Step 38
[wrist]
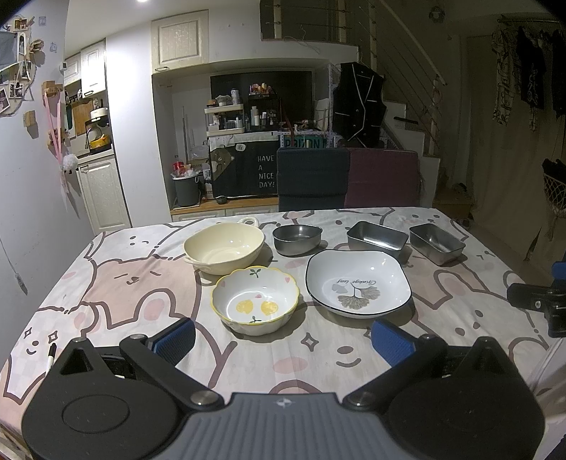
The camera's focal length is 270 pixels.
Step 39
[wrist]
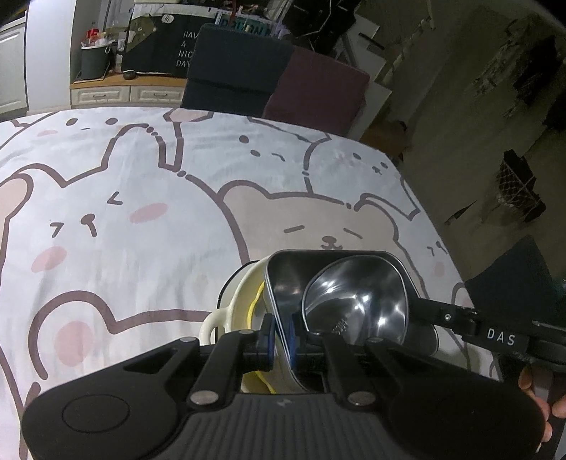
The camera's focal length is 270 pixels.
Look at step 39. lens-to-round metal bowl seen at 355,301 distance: 0.19 m
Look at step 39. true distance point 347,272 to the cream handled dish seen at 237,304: 0.09 m
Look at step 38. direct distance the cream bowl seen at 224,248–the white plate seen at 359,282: 0.33 m
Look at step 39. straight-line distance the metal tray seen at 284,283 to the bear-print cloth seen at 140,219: 0.22 m
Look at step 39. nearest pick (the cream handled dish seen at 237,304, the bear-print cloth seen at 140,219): the cream handled dish
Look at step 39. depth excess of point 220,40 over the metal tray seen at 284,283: 0.65 m
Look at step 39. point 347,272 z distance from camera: 0.18 m
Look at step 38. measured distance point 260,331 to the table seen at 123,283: 0.36 m
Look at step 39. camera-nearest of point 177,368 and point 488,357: point 177,368
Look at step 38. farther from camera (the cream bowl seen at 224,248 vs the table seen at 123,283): the cream bowl
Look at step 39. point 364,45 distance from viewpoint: 1.66 m
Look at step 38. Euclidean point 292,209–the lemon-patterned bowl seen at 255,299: 1.07 m
